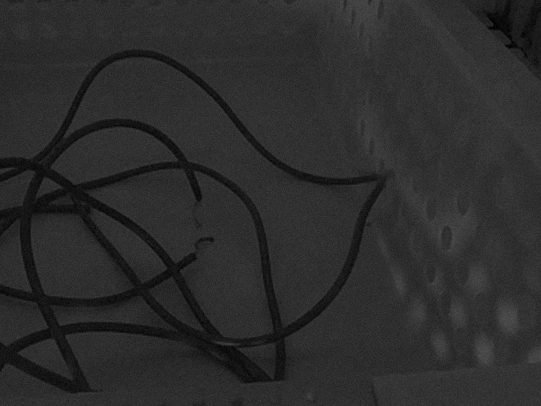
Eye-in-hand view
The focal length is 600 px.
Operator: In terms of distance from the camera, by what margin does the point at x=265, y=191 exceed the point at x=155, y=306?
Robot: I'd say 0.057 m.
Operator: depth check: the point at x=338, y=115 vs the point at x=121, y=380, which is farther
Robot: The farther one is the point at x=338, y=115.
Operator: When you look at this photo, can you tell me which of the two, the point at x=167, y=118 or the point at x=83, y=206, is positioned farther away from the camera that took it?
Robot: The point at x=167, y=118 is more distant.
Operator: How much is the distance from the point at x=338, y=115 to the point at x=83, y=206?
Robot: Looks like 0.134 m.
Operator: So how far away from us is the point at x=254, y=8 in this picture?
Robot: Somewhere near 0.338 m.
